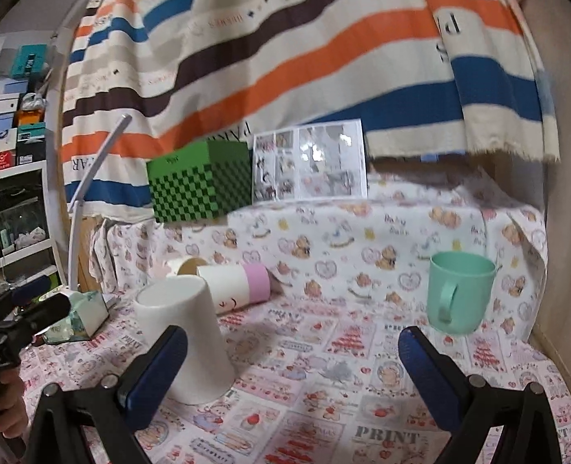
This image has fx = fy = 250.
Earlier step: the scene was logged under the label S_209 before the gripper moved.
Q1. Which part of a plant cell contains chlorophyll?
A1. Chlorophyll is found in the chloroplasts of a plant cell.

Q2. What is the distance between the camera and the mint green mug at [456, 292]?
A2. ~21.8 centimeters

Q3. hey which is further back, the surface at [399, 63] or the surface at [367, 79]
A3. the surface at [367, 79]

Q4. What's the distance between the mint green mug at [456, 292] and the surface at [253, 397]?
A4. ~23.7 centimeters

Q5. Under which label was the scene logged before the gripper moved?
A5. The scene was logged under the label S_209.

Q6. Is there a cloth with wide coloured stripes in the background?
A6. Yes, a cloth with wide coloured stripes hangs in the background.

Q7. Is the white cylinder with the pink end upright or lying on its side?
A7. Lying on its side

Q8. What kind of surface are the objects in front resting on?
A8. They are resting on a surface covered with a patterned cloth of flowers and hearts.

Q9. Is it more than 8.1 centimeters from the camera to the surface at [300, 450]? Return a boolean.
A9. true

